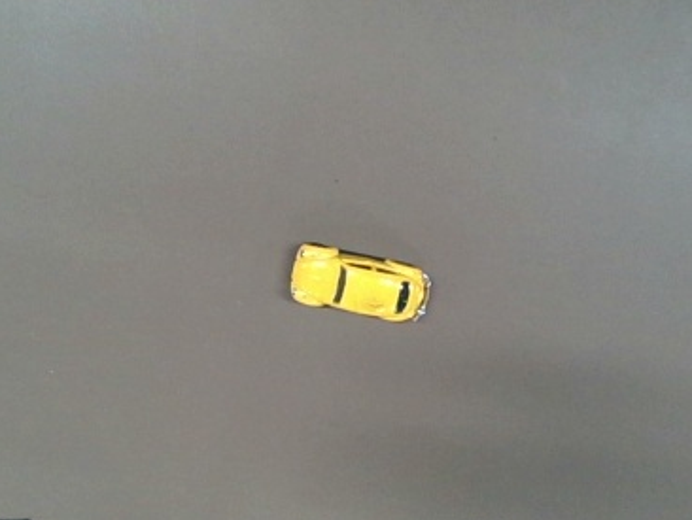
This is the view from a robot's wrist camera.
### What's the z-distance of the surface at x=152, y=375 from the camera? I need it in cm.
approximately 60.4 cm

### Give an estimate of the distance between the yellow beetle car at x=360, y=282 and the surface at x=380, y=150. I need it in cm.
approximately 10.7 cm

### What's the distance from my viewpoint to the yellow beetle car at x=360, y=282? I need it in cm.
approximately 56.2 cm

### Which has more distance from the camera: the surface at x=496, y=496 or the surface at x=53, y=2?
the surface at x=496, y=496

